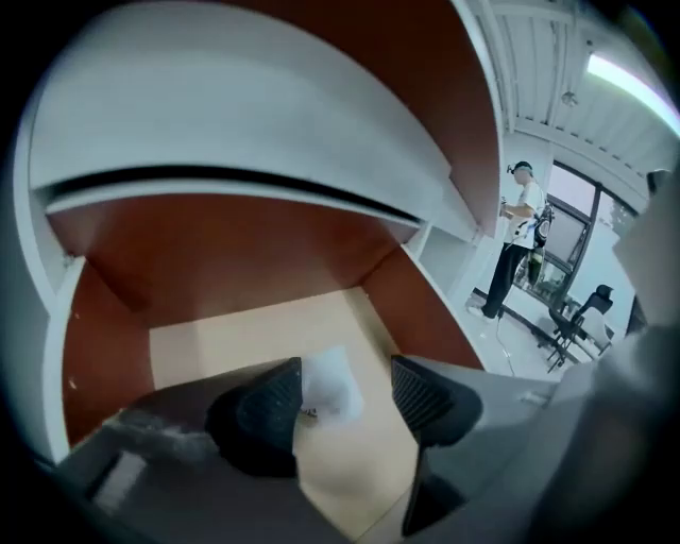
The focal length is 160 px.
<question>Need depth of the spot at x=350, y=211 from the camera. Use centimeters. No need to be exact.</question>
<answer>I'd say 11 cm.</answer>
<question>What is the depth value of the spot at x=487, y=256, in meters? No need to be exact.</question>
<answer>The spot at x=487, y=256 sits about 1.08 m away.</answer>
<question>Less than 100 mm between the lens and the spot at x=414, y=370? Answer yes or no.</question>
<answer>yes</answer>
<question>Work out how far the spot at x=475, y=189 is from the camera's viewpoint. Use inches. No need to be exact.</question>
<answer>Somewhere near 7 in.</answer>
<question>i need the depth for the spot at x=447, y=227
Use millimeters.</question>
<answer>Close to 300 mm.</answer>
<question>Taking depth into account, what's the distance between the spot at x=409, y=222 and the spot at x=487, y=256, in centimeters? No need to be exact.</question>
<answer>Around 147 cm.</answer>
